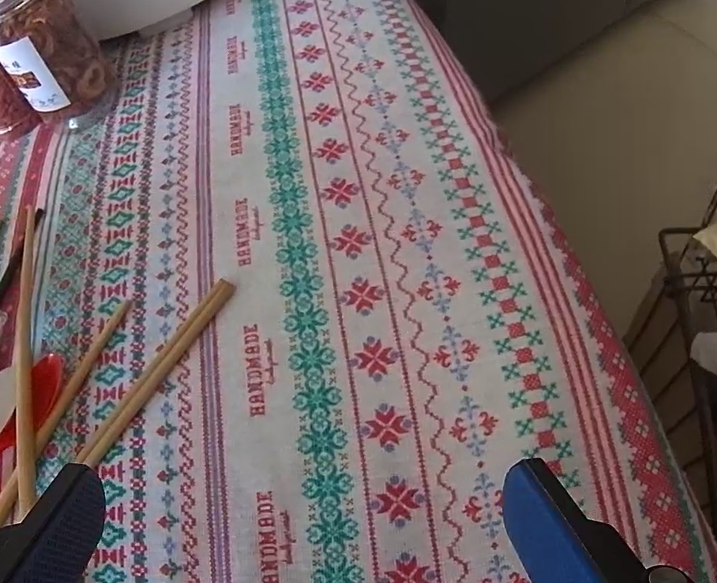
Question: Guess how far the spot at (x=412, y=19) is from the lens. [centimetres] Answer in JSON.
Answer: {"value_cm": 32.4}

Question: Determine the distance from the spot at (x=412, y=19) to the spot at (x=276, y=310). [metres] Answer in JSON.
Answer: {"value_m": 0.217}

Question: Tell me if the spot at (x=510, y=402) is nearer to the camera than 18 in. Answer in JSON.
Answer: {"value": true}

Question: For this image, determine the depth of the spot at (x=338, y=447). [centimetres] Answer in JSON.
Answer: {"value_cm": 20.0}

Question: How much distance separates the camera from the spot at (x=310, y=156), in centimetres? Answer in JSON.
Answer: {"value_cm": 27.5}

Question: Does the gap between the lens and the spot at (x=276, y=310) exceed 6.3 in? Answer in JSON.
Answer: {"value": true}

